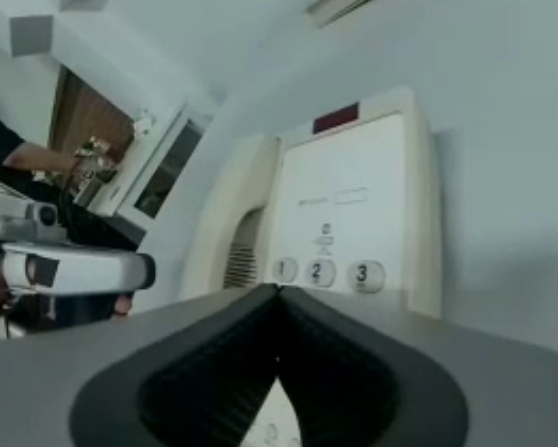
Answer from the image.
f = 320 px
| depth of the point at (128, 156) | 1563 mm |
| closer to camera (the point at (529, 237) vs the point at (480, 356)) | the point at (480, 356) |
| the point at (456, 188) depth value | 192 mm |
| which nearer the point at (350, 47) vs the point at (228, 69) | the point at (350, 47) |
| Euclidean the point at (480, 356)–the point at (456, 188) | 149 mm |
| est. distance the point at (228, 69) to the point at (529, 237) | 1347 mm |
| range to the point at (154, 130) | 1423 mm |
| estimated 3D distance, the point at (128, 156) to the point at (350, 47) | 1467 mm |
